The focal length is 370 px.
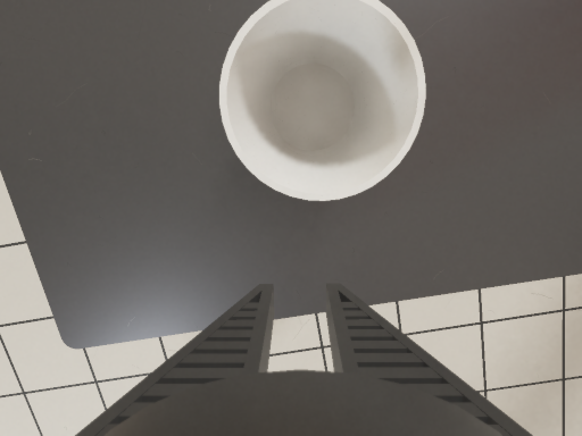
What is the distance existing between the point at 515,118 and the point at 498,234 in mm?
77

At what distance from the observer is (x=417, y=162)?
0.798ft

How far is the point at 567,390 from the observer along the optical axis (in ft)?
0.94

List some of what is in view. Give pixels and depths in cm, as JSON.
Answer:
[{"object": "cup", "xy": [322, 95], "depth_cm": 22.9}]

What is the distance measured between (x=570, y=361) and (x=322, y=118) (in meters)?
0.26

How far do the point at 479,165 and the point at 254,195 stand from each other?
15.0 cm

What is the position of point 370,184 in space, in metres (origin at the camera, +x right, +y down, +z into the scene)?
(0.034, -0.014, 0.159)

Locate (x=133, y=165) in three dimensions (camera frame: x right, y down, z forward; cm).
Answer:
(-10.4, -3.5, 24.5)

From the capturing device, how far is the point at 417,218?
25.2 centimetres

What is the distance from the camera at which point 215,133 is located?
9.43 inches

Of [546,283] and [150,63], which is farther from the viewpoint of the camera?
[546,283]

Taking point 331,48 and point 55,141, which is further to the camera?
point 55,141

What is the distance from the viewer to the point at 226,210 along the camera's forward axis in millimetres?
252

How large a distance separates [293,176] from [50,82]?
175 mm

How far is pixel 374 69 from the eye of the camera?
0.602ft

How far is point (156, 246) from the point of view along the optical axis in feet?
0.85

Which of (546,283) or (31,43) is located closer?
(31,43)

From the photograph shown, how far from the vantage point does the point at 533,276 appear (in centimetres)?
26.2
